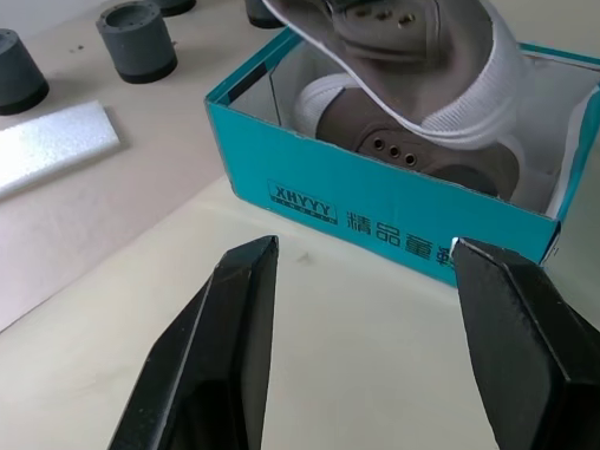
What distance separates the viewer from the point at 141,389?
0.064m

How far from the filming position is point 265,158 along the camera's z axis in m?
0.296

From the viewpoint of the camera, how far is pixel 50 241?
14.41 inches

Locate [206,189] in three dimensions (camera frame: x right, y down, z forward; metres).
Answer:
(-0.074, -0.028, 0.373)

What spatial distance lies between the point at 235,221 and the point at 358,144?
0.360 ft

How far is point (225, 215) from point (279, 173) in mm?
72

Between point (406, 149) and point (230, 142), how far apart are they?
4.45 inches

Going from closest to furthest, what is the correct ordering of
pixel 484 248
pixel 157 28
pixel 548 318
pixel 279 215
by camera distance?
1. pixel 548 318
2. pixel 484 248
3. pixel 279 215
4. pixel 157 28

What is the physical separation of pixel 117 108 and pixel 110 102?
0.014 metres

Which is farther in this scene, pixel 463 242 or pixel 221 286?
pixel 463 242

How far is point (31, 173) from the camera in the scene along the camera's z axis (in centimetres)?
40.8

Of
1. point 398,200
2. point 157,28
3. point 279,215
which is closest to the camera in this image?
point 398,200

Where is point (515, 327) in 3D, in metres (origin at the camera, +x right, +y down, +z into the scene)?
(0.032, 0.015, 0.067)

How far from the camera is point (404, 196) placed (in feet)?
0.802

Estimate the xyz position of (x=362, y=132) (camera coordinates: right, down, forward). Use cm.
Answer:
(3.9, -5.8, 28.9)

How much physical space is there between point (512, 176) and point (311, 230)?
0.136m

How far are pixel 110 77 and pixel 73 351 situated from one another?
12.25 inches

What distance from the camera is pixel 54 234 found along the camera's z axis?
14.60 inches

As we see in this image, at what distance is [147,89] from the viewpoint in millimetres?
475

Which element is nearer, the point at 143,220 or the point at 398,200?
the point at 398,200

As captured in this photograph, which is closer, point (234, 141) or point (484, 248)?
point (484, 248)

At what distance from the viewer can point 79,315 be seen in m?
0.318

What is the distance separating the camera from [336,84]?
0.991 feet
